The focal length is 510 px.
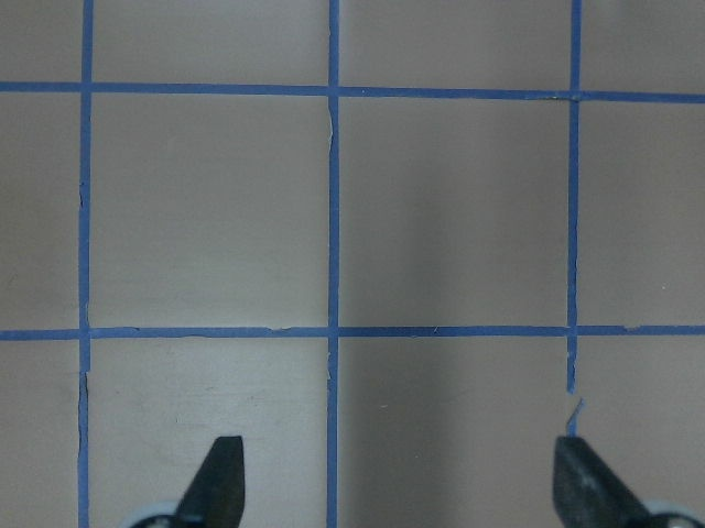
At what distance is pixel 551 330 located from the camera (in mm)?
514

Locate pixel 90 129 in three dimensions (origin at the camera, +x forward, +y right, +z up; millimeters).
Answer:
(493, -255, 132)

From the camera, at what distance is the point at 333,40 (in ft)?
1.655

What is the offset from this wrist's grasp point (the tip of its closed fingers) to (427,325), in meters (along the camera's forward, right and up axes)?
(0.348, 0.060, -0.001)

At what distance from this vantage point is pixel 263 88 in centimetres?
50.1

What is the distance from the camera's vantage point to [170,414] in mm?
496

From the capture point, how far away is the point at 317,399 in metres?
0.503

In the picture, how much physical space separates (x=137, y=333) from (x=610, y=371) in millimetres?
472

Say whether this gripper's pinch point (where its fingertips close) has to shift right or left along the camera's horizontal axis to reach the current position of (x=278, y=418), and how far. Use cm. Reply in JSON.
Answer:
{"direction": "left", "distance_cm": 8.8}

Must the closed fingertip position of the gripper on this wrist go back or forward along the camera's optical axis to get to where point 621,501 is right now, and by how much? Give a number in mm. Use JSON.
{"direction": "back", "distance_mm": 49}

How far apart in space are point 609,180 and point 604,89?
93 mm

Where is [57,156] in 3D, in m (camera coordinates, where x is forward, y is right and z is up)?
(0.491, -0.287, 0.106)

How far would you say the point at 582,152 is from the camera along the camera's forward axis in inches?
20.33

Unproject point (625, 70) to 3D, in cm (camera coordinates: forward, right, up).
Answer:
(51.8, 27.4, 19.9)

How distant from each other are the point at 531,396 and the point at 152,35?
0.516m

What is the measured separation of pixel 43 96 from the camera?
491 millimetres

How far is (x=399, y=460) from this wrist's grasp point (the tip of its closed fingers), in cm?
37.3

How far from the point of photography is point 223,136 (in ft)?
1.637

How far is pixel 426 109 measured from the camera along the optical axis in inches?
20.03

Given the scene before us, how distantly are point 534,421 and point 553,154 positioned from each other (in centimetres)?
27.0

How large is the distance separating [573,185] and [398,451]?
1.049ft

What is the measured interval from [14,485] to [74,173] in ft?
1.005
